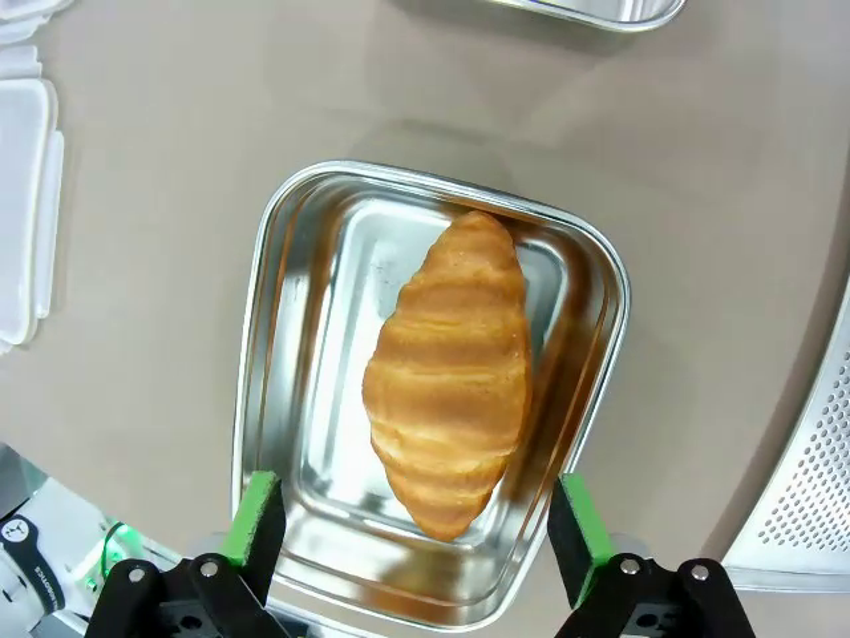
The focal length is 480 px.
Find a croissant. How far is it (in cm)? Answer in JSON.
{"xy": [448, 371], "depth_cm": 17.5}
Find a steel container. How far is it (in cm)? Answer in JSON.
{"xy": [266, 399], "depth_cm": 19.2}
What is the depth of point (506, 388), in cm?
17.5
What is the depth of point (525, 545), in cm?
17.9
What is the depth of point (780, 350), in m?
0.190
